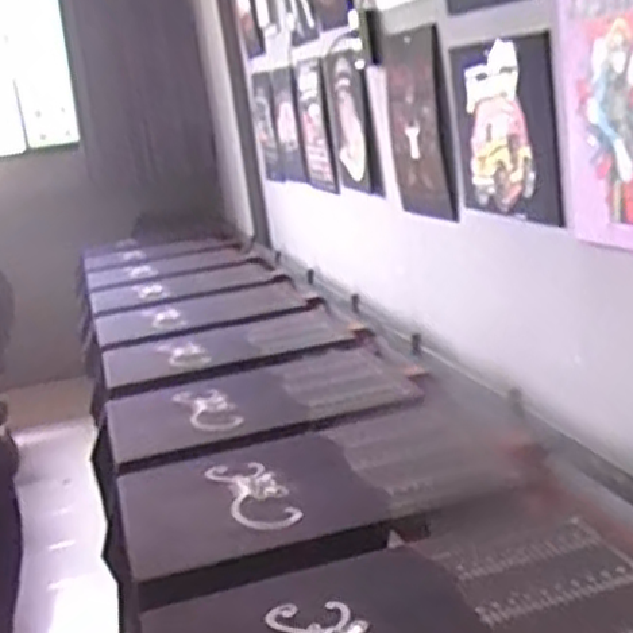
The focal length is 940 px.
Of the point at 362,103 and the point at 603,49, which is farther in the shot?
the point at 362,103

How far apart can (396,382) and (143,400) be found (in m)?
0.523

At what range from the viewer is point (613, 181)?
1307 mm

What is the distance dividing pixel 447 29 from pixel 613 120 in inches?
20.26

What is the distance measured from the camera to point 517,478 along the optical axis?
55.00 inches

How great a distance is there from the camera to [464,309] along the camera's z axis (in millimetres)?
2026

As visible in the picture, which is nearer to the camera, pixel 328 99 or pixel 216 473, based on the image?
pixel 216 473

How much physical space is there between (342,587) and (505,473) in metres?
0.366

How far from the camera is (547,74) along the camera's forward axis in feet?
4.723

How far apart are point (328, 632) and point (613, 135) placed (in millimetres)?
746

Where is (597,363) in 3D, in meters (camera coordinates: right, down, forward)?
(0.449, 0.075, 1.518)

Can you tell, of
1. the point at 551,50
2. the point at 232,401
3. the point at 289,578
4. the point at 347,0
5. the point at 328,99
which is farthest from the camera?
the point at 328,99

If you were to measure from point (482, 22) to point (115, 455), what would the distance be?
3.197 ft

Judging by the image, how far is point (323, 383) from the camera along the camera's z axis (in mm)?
1960

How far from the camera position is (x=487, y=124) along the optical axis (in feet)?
5.368

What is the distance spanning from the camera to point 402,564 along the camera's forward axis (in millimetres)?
1194

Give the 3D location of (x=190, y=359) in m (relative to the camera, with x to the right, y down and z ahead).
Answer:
(-0.292, 0.100, 2.197)

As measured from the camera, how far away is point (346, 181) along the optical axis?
2535 mm

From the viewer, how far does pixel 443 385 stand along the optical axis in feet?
6.696

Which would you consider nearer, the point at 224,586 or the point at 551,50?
the point at 224,586

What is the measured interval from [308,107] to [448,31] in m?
0.958

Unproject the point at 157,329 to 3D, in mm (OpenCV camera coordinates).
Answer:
(-424, 36, 2505)

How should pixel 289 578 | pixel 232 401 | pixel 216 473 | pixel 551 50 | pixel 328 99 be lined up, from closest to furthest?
1. pixel 289 578
2. pixel 551 50
3. pixel 216 473
4. pixel 232 401
5. pixel 328 99
